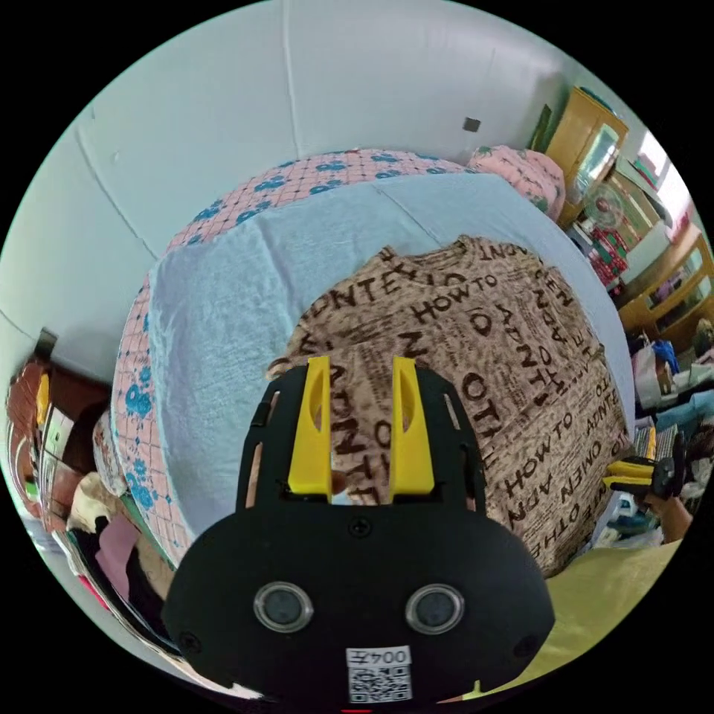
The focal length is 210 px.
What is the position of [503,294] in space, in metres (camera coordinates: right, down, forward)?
(0.343, -0.160, 0.410)

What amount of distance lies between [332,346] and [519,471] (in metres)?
0.424

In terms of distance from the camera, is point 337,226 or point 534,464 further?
point 337,226

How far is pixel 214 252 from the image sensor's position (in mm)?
447

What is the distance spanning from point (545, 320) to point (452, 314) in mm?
263

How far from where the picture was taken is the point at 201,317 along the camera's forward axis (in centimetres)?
38.6

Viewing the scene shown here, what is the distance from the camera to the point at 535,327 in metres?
0.375

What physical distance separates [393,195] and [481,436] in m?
0.682

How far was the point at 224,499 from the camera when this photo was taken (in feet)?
0.920

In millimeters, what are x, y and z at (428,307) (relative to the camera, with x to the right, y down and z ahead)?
(140, -110, 395)

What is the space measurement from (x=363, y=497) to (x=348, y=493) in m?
0.023

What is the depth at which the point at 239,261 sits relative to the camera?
1.426ft

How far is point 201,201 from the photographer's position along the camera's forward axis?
564 millimetres

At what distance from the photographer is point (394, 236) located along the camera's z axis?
46.2 centimetres

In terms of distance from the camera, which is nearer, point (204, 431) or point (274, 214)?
point (204, 431)

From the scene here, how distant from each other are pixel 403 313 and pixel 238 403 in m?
0.347

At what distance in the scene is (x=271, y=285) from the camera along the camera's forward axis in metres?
0.411

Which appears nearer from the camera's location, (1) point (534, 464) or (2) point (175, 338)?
(1) point (534, 464)

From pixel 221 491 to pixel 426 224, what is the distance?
0.769m

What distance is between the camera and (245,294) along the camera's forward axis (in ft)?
1.327

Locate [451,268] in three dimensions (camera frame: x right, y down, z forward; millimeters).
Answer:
(212, -213, 421)

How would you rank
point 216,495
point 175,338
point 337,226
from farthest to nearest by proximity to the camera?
point 337,226 → point 175,338 → point 216,495

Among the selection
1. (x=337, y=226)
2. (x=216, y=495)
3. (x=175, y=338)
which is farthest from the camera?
(x=337, y=226)
